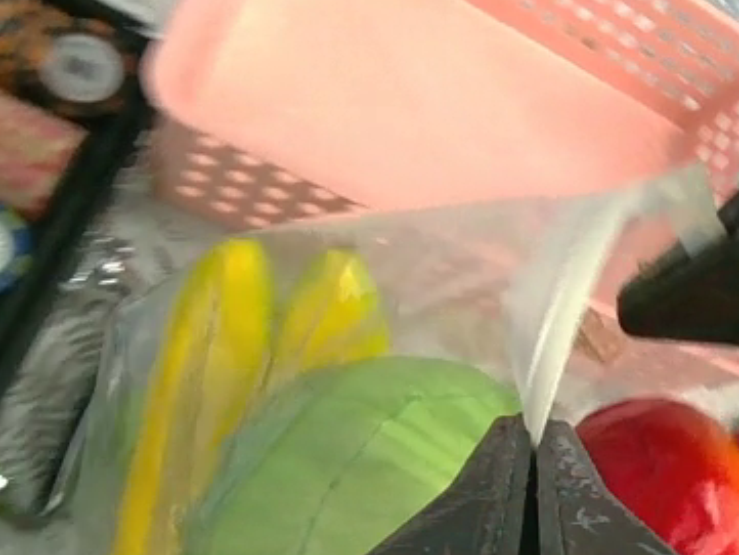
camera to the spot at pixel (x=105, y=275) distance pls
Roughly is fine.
35 cm
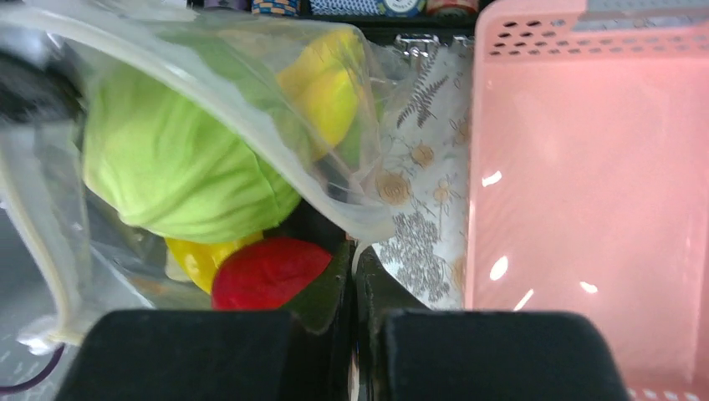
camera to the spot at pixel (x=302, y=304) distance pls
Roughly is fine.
8 cm
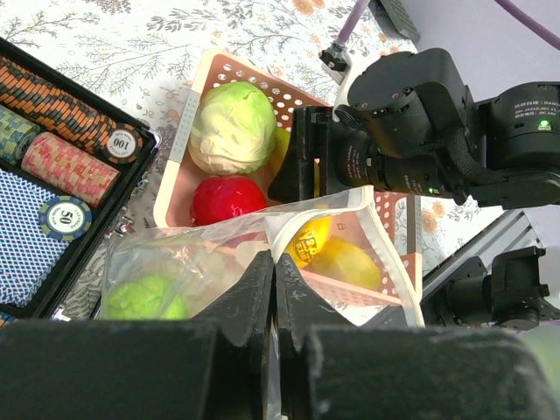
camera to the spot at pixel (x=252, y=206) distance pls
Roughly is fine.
36 cm
